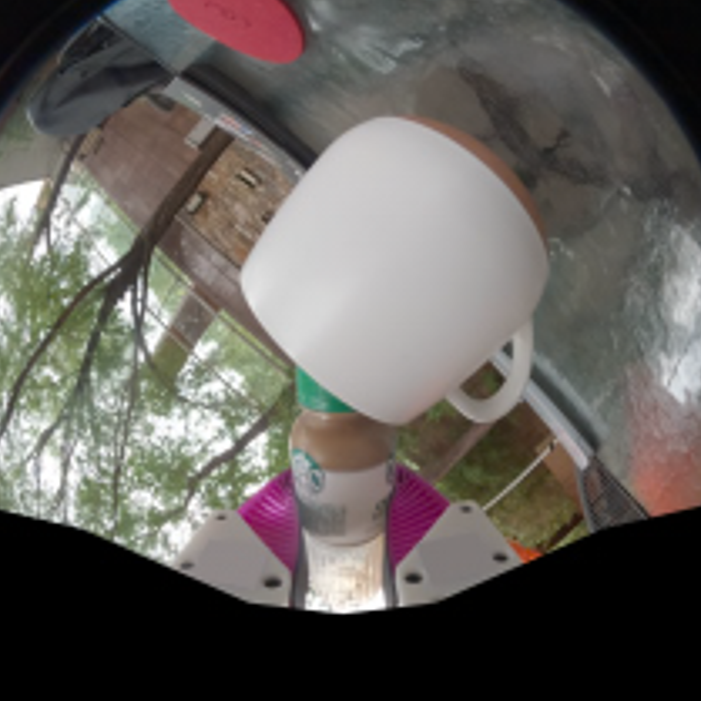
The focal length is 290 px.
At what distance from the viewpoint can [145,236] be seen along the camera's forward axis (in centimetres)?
362.3

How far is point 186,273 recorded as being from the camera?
12.572 ft

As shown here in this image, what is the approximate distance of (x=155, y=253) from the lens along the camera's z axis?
3790mm

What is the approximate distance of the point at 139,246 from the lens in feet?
11.94
